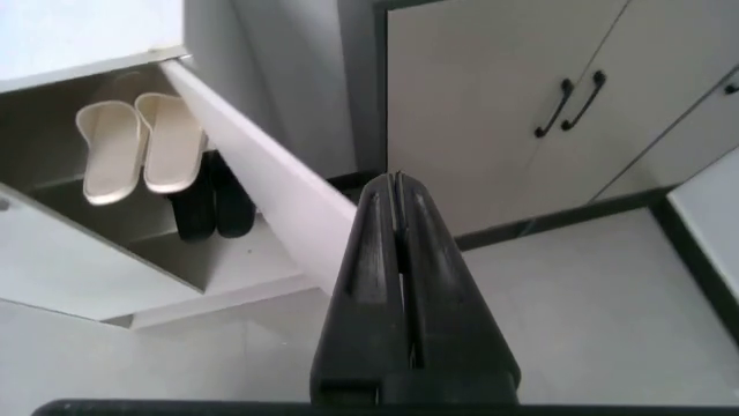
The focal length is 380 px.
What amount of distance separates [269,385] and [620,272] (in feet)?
3.53

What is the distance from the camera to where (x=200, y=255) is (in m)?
1.02

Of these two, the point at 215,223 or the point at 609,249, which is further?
the point at 609,249

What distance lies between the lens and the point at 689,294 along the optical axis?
3.635 feet

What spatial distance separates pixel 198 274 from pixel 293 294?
267mm

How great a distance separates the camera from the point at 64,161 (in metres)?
0.61

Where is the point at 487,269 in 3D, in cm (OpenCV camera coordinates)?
(37.0, 19.5, 113.1)

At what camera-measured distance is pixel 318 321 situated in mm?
1067

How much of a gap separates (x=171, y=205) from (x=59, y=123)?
0.827 feet

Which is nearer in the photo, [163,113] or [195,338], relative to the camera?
[163,113]

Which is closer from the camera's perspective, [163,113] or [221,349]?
[163,113]

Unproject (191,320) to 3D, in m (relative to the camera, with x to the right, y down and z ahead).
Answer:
(-0.498, 0.333, 1.081)

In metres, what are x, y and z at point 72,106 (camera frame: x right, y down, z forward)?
(-0.512, -0.171, 0.660)

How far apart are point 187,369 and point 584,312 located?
114.3 centimetres

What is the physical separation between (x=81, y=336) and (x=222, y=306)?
1.396 ft

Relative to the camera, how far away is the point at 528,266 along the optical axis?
1.14m

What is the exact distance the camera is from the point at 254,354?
1.05 meters

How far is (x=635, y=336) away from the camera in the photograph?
1065 millimetres

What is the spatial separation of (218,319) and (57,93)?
680 mm

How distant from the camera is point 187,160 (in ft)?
1.86

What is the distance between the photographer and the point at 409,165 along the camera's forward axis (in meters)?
0.57
